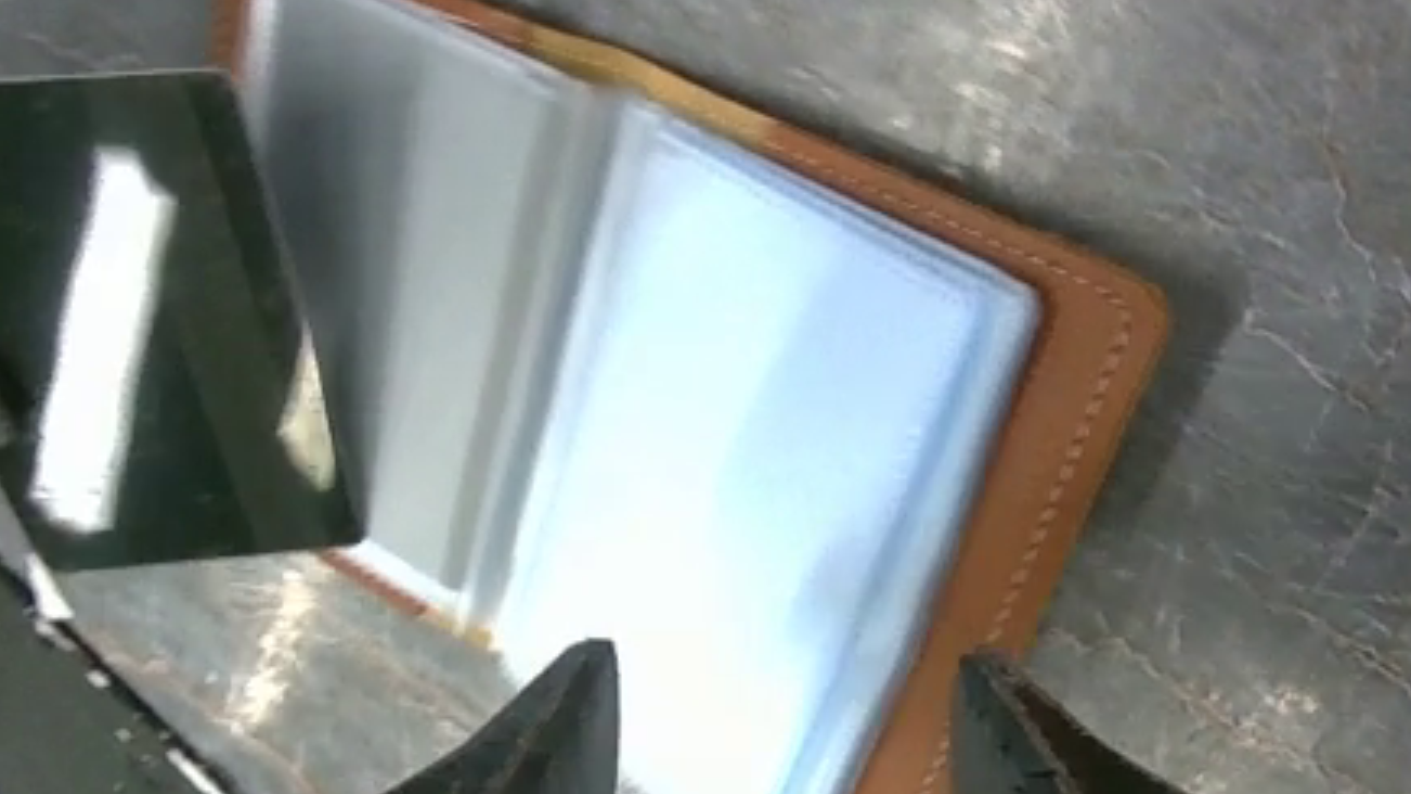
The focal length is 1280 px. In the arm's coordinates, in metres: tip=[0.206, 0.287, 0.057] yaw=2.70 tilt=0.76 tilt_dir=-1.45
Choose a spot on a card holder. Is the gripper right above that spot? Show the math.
Card holder: pixel (648, 232)
Where the gripper would land: (878, 599)
Error right in the image ≈ -0.036 m
Error up in the image ≈ 0.048 m
Image right, in the arm's axes = (cos(yaw), sin(yaw)) = (cos(2.70), sin(2.70)) = (-0.904, 0.427)
Image up, in the arm's axes = (-sin(yaw), cos(yaw)) = (-0.427, -0.904)
Move = error right * image right + error up * image up = -0.036 * (-0.904, 0.427) + 0.048 * (-0.427, -0.904) = (0.012, -0.059) m
Target = tip + move = (0.206, 0.287) + (0.012, -0.059) = (0.218, 0.228) m
Distance to move = sqrt(0.012^2 + (-0.059)^2) = 0.060 m
Lined up (within 0.02 m)? 0.060 >= 0.02, so no
